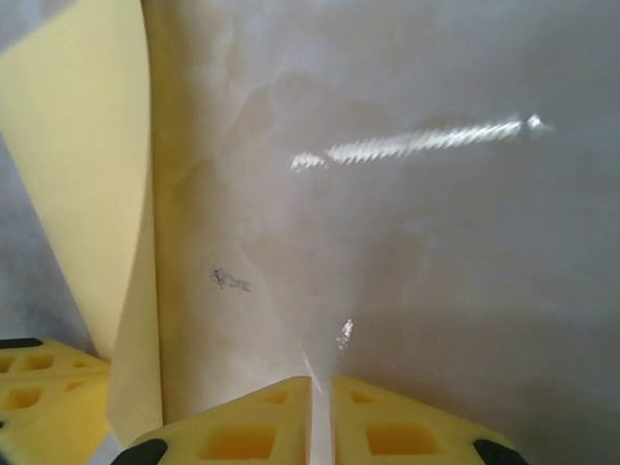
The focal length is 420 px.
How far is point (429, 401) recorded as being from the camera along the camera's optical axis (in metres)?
0.083

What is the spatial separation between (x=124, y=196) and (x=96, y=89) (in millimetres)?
30

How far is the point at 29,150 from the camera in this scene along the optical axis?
0.486 feet

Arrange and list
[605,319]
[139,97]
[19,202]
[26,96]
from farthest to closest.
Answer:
[19,202], [26,96], [139,97], [605,319]

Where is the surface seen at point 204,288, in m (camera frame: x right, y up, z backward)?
(-0.028, -0.015, -0.113)

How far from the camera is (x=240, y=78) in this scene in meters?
0.090

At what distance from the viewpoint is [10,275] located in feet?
0.630

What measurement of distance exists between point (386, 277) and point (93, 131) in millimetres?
97

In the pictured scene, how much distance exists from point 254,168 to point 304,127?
16mm

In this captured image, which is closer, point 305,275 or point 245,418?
point 245,418

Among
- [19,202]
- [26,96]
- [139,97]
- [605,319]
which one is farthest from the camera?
[19,202]

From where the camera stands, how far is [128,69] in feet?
0.356

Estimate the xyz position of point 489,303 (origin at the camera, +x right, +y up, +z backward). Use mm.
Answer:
(31, -12, -72)

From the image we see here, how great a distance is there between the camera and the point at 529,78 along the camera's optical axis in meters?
0.060

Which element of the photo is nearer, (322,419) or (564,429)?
(564,429)

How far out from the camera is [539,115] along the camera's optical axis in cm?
6.1

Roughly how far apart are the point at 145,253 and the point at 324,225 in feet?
0.205

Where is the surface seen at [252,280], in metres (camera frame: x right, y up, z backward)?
(-0.014, -0.012, -0.103)

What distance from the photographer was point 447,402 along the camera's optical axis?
8.1 cm

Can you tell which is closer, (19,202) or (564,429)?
(564,429)

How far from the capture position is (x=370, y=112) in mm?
75

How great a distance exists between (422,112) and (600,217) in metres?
0.031

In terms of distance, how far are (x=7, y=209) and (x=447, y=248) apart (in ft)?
0.592
